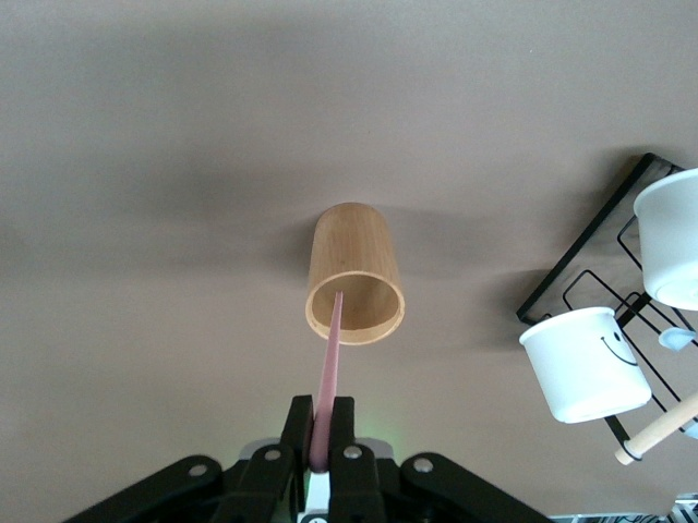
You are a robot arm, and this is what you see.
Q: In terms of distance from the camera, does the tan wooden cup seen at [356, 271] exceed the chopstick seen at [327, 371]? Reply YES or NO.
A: YES.
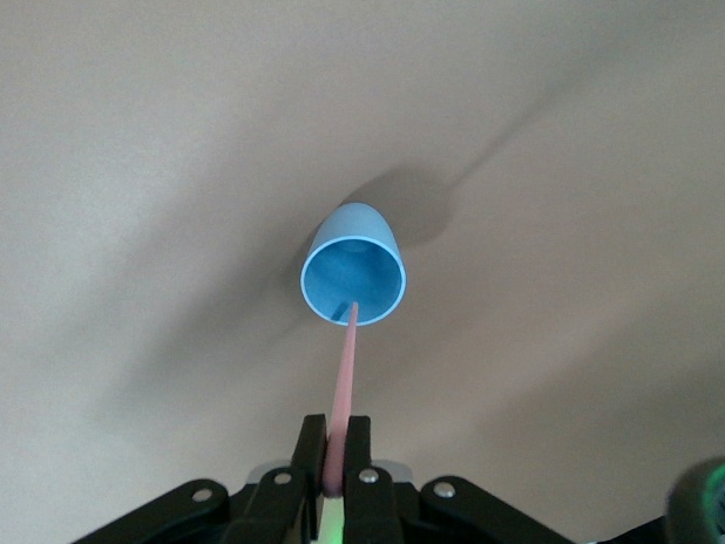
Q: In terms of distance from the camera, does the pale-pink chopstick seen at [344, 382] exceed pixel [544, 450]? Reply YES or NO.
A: NO.
